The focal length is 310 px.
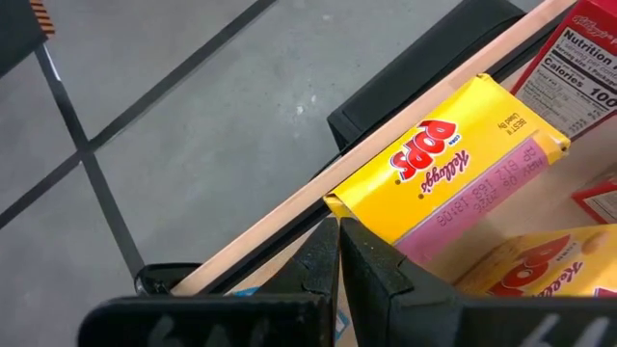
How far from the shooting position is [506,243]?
18.9cm

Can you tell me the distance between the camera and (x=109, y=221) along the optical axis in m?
1.361

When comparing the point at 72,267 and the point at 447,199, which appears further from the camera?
the point at 72,267

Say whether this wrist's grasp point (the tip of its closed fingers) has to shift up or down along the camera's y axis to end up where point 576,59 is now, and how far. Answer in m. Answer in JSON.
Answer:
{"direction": "up", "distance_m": 0.067}

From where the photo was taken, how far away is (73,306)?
1312 millimetres

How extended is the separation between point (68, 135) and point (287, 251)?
5.824ft

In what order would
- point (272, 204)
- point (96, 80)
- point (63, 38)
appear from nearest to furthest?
point (272, 204), point (96, 80), point (63, 38)

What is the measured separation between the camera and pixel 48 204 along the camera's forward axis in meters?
1.471

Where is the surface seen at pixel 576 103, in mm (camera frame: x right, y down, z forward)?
(123, -34, 144)

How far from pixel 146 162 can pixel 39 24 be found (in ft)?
3.983

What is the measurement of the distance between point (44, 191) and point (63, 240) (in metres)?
0.288

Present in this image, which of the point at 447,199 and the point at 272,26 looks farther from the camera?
the point at 272,26

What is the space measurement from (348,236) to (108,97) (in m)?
1.795

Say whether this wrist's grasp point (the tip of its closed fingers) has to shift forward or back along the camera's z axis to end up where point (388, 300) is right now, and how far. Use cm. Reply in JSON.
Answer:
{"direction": "back", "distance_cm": 5.1}

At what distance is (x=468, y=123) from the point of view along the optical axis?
113mm

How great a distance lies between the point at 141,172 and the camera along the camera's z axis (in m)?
1.373

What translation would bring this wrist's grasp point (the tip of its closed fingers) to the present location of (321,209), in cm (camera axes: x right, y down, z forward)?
(-0.2, 0.8, 14.8)

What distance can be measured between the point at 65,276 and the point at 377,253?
5.704 feet

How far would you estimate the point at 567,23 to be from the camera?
0.394ft

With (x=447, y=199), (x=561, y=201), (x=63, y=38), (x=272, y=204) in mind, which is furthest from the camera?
(x=63, y=38)

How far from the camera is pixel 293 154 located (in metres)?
1.212

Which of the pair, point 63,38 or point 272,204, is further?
point 63,38

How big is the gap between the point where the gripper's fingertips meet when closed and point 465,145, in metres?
0.054

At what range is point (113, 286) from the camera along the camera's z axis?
4.213 feet

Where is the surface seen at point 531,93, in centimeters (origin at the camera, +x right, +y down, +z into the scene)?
(11.5, -4.3, 16.2)

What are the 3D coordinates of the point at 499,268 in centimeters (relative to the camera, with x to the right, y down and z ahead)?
(9.7, 4.7, 15.9)

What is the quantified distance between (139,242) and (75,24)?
1.313m
